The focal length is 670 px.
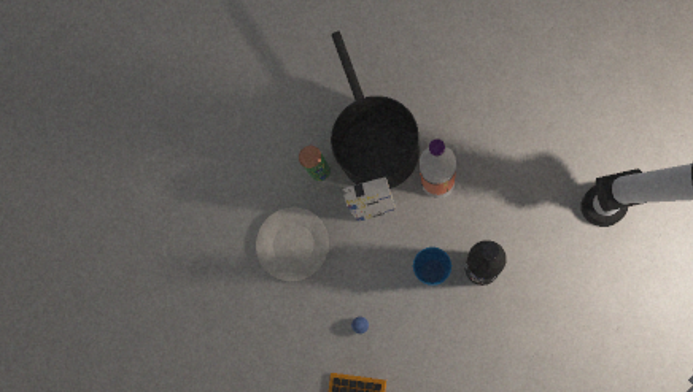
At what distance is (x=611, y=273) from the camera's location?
1.500 meters

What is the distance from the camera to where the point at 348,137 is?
1.653m

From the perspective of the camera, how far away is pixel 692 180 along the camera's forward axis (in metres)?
0.930

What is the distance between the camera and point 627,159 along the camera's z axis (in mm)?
1551

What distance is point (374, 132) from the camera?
164.7cm

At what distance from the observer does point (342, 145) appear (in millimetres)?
1651

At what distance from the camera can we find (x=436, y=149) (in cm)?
130.9

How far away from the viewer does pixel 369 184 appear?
1.426 m
